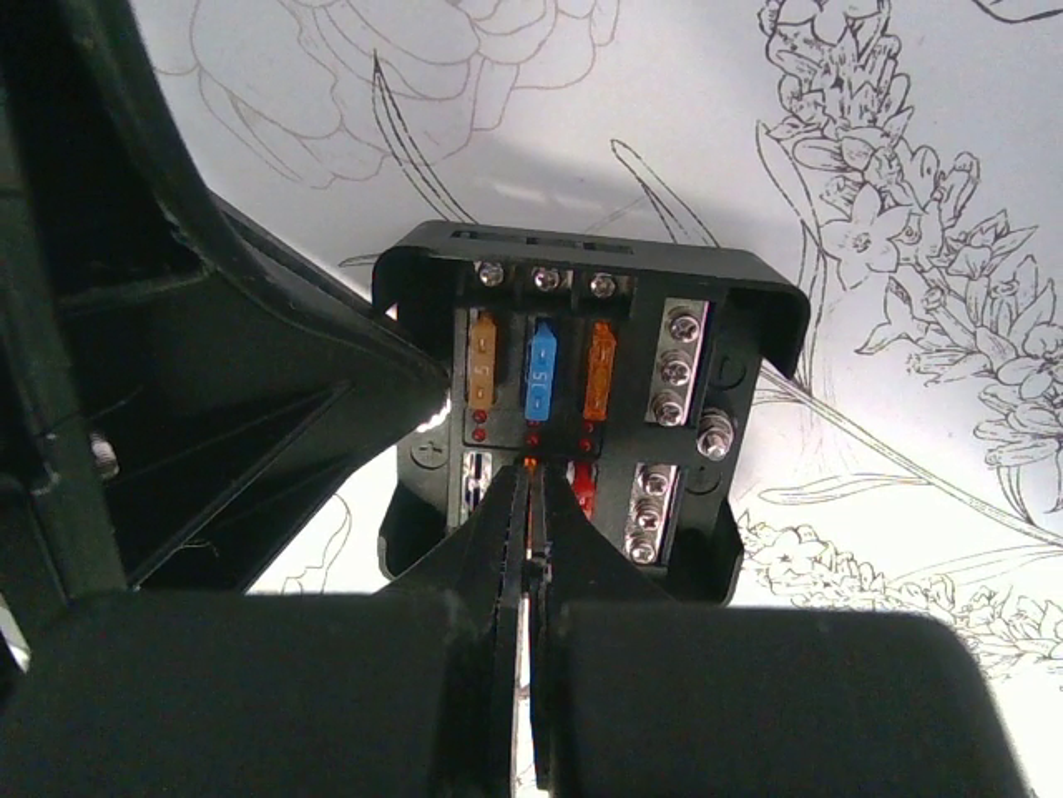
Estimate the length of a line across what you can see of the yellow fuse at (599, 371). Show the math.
Actual span: about 2.2 cm
Edge pixels: (593, 419), (606, 323)
Span in the image = sqrt((606 - 593)^2 + (419 - 323)^2) = 97 px
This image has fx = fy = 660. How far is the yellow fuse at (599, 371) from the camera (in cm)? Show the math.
Distance from the camera = focal length * actual span / span in the image = 660 * 2.2 / 97 = 15.0 cm
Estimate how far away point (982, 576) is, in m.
0.196
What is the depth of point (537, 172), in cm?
15.2
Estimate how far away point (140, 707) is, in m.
0.031
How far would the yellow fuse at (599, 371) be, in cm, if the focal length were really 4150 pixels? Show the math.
Distance from the camera = focal length * actual span / span in the image = 4150 * 2.2 / 97 = 94.1 cm
